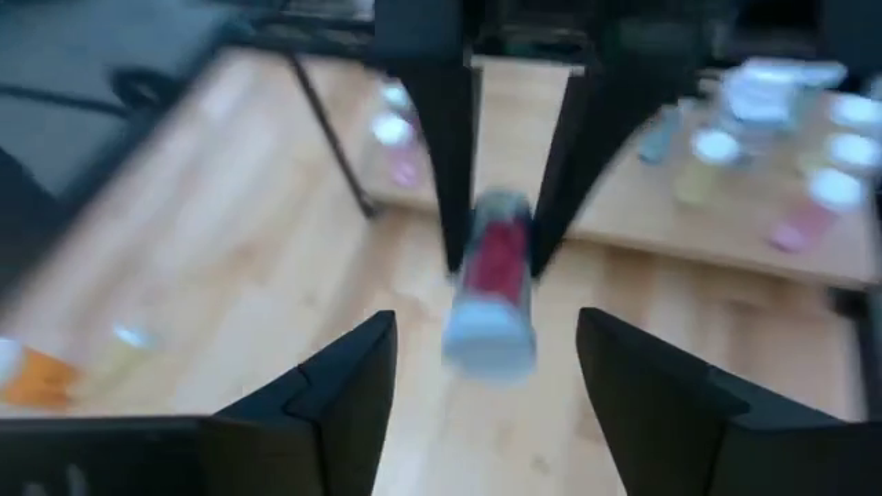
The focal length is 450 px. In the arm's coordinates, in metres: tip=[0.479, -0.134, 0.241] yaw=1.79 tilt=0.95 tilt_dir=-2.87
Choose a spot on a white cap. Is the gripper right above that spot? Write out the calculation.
White cap: pixel (834, 188)
Spot straight below the gripper: (487, 353)
Error right in the picture: about 0.222 m
Error up in the picture: about 0.139 m
Picture right, in the arm's axes = (cos(yaw), sin(yaw)) = (cos(1.79), sin(1.79)) = (-0.217, 0.976)
Picture up, in the arm's axes = (-sin(yaw), cos(yaw)) = (-0.976, -0.217)
Move = error right * picture right + error up * picture up = 0.222 * (-0.217, 0.976) + 0.139 * (-0.976, -0.217) = (-0.184, 0.187) m
New position = tip + move = (0.479, -0.134) + (-0.184, 0.187) = (0.295, 0.053) m
Distance to move = sqrt((-0.184)^2 + 0.187^2) = 0.262 m
Lined up (within 0.02 m)? 0.262 >= 0.02, so no
